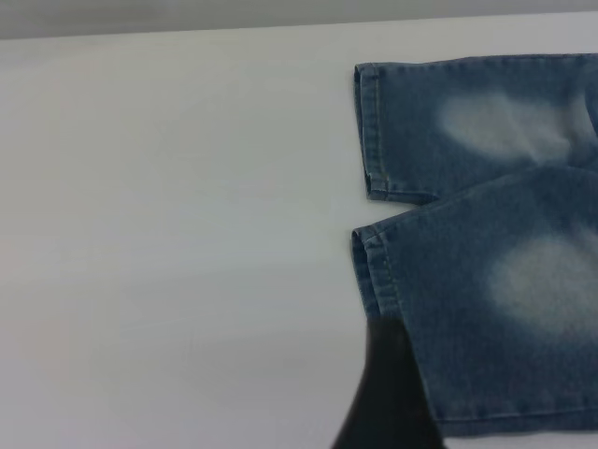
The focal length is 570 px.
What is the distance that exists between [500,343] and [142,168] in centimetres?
37.0

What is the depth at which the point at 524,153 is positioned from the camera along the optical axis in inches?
22.33

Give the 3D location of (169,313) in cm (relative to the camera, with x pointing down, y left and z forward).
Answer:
(6.9, 11.4, 48.1)

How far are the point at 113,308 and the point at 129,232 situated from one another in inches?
3.07

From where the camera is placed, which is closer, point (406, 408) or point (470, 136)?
point (406, 408)

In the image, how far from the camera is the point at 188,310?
483 millimetres

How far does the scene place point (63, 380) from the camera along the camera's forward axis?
1.468ft

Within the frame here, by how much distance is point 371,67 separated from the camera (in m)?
0.641

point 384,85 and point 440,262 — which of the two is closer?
point 440,262

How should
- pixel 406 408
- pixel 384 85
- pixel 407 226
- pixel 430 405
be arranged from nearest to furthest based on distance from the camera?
pixel 406 408
pixel 430 405
pixel 407 226
pixel 384 85

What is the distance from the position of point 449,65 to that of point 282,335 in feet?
1.215

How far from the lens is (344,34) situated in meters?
0.703

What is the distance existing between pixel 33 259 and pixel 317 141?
0.293 meters

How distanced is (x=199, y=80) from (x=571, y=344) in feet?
1.517

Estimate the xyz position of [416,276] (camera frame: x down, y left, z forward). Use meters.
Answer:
(0.039, -0.096, 0.493)

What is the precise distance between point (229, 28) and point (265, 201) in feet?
1.030

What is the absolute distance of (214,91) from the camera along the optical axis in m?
0.641

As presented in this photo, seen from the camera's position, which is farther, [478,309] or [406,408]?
[478,309]

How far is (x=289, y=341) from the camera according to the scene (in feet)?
1.534

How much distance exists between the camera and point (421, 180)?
0.547m

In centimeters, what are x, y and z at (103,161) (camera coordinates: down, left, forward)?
(-7.0, 20.3, 57.9)

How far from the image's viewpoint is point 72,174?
1.868ft

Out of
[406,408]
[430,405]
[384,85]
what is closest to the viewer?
[406,408]
